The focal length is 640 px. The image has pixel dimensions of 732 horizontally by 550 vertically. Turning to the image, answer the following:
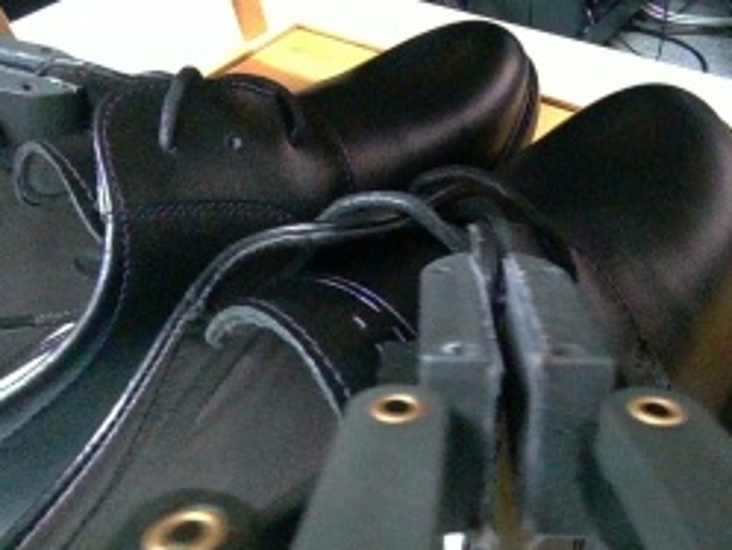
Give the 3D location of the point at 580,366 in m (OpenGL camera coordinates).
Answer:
(0.025, -0.011, -0.074)

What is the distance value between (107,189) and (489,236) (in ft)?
0.263

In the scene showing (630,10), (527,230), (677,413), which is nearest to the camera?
(677,413)

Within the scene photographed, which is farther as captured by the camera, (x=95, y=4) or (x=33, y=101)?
(x=95, y=4)

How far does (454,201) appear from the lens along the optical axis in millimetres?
147

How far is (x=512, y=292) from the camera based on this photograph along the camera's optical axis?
0.307ft

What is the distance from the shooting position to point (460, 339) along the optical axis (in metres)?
0.081

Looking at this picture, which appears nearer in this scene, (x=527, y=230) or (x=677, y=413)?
(x=677, y=413)

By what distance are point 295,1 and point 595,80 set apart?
23.8cm

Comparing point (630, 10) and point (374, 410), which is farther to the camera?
point (630, 10)

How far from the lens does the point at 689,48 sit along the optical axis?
1.691 meters

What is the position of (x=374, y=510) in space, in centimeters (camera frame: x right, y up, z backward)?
(0.1, -2.0, -5.6)

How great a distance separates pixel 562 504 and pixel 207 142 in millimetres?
122

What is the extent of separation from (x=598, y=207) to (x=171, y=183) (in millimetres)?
112

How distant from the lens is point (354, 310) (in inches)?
4.48

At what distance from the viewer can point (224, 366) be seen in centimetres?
14.3

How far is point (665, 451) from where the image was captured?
0.203ft

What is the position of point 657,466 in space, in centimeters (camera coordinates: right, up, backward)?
(2.8, -1.9, -6.0)

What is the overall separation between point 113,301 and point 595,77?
0.919ft

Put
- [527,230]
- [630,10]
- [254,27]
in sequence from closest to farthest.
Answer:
[527,230]
[254,27]
[630,10]

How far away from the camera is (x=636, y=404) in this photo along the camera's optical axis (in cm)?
7.0

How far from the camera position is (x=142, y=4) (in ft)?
1.619

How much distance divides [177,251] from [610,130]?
0.462 feet
